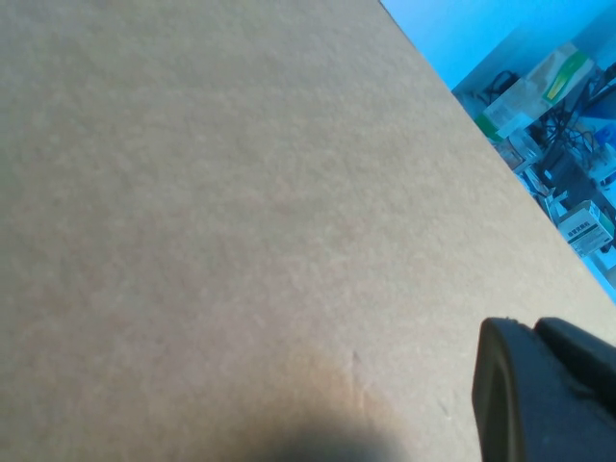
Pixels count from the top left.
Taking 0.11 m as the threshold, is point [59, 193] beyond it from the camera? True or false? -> True
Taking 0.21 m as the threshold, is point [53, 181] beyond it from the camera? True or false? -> False
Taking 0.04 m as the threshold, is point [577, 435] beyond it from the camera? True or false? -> True
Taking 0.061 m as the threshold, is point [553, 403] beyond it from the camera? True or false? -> True
